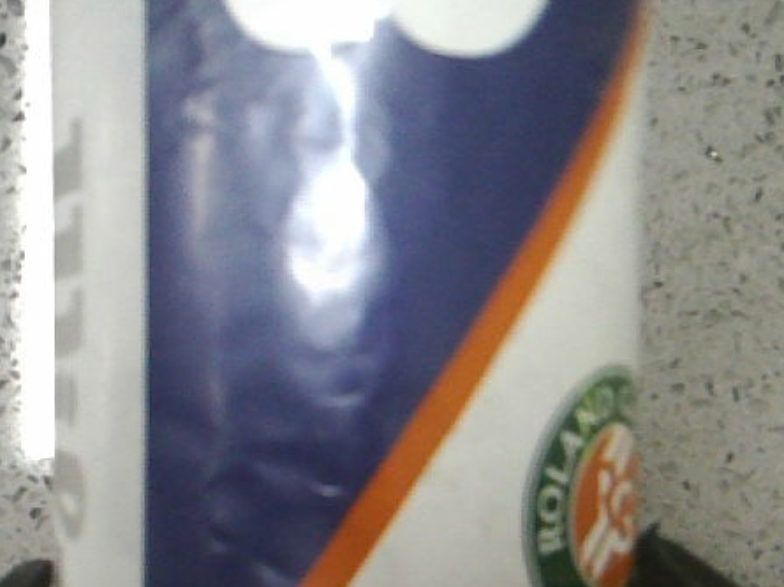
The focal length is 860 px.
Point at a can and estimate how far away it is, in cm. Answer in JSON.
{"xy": [346, 193], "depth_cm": 7.5}
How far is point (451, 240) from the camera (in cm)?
7.5
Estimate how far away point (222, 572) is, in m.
0.08
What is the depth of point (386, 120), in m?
0.07
